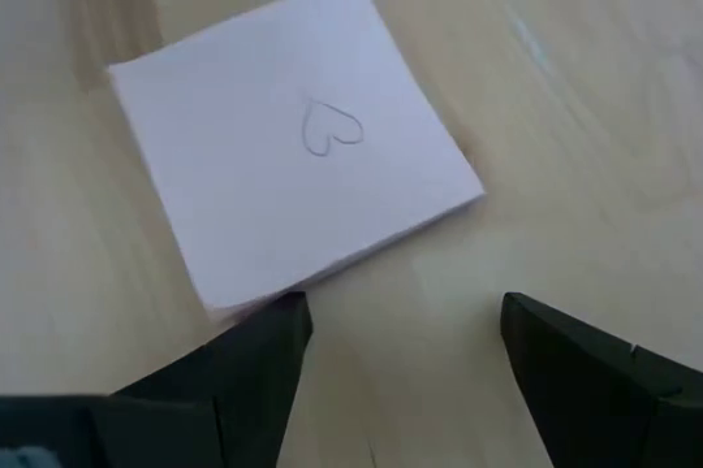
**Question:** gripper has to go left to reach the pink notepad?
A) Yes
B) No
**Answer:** A

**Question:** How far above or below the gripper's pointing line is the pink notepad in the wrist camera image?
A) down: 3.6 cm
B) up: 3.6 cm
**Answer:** B

